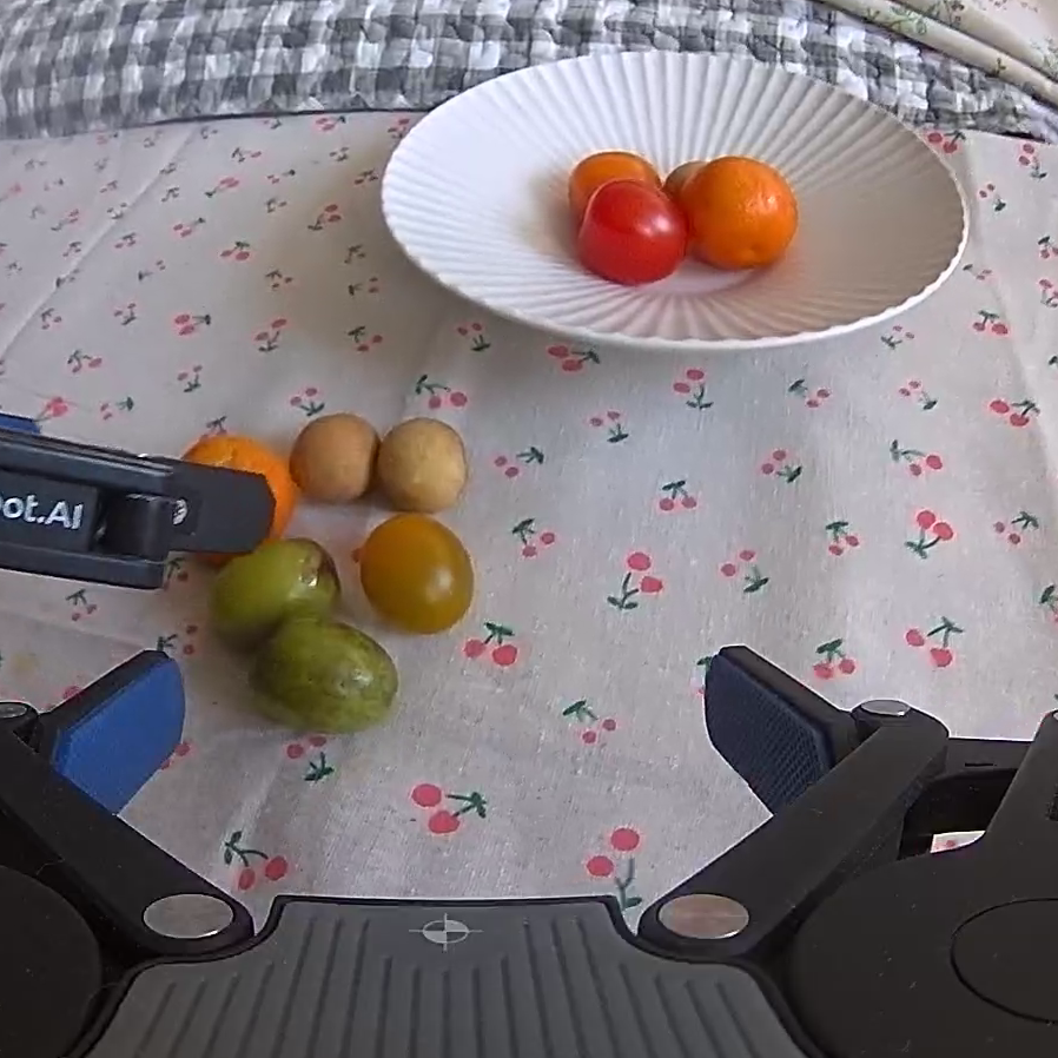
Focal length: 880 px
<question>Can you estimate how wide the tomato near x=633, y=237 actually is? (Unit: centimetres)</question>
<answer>3.8 centimetres.</answer>
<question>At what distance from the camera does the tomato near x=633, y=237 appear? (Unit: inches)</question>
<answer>11.7 inches.</answer>
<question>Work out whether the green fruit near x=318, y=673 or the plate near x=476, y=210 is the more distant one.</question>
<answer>The plate.</answer>
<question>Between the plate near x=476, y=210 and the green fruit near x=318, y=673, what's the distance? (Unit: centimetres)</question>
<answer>19.6 centimetres.</answer>
